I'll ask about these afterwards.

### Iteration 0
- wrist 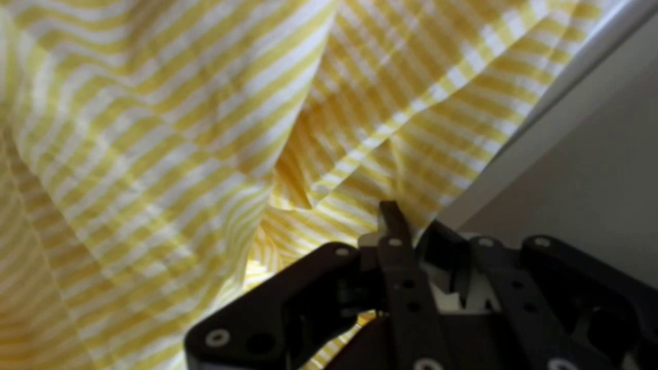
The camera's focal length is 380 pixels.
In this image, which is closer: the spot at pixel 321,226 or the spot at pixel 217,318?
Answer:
the spot at pixel 217,318
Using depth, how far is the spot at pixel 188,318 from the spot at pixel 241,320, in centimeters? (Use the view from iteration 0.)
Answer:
approximately 4.6 cm

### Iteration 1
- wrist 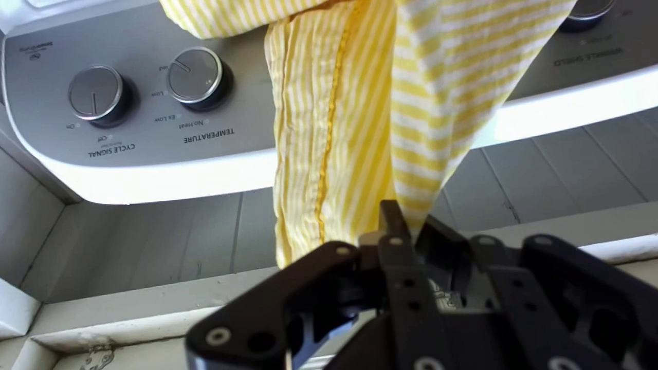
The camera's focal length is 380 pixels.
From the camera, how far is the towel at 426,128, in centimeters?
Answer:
approximately 15.1 cm

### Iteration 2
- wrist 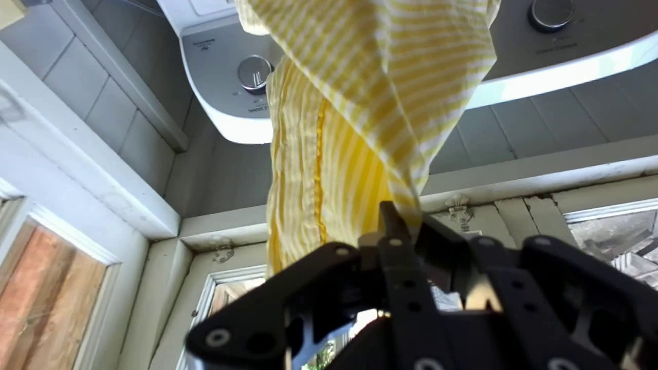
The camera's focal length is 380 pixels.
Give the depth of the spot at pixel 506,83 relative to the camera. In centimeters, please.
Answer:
approximately 50.1 cm
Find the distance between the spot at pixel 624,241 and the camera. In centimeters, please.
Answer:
approximately 68.1 cm

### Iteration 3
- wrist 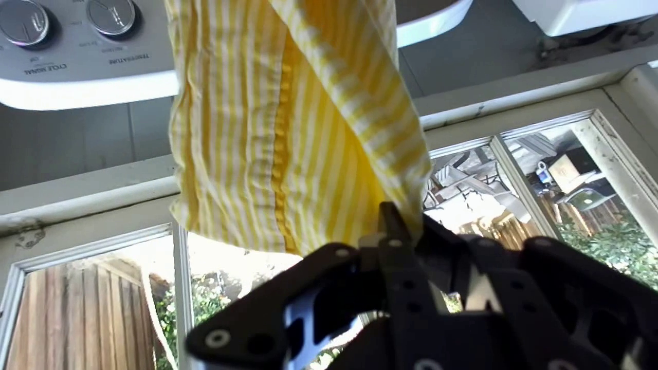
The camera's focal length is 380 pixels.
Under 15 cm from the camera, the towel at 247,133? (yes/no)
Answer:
no
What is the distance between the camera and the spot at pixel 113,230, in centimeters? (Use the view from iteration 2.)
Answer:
approximately 64.0 cm
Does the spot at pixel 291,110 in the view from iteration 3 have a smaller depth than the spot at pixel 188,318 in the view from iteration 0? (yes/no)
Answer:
no
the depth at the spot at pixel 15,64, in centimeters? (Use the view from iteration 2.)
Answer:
approximately 46.2 cm
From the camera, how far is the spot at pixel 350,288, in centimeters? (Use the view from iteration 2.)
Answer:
approximately 12.1 cm
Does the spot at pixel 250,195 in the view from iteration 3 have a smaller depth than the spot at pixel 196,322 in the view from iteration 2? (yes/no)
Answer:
yes
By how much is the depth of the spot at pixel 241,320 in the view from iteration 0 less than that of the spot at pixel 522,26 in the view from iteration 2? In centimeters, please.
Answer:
40.0 cm
